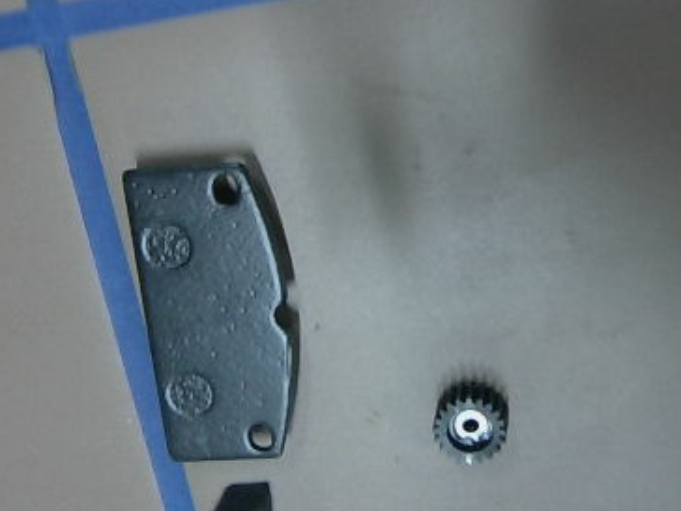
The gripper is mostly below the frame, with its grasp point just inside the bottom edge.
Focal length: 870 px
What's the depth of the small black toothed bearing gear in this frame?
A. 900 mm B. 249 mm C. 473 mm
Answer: B.
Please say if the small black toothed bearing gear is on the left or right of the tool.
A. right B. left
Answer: B.
